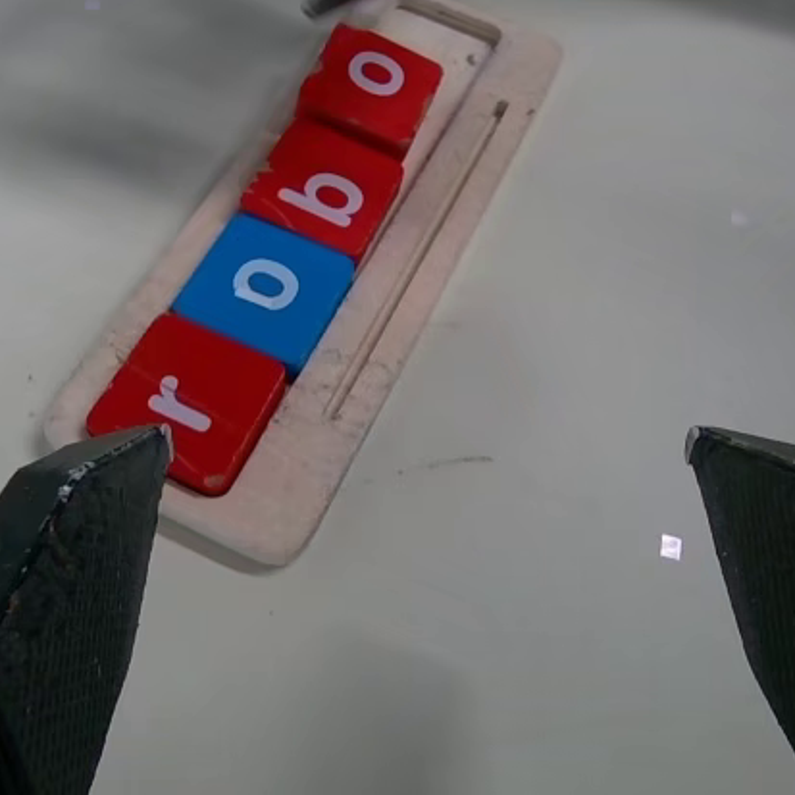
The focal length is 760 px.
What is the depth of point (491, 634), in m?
0.145
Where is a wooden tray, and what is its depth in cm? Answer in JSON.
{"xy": [410, 251], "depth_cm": 18.0}
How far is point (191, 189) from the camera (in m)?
0.186
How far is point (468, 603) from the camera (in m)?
0.147
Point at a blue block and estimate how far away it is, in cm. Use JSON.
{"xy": [264, 287], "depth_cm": 16.6}
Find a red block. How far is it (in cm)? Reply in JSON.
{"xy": [185, 401], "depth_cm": 15.3}
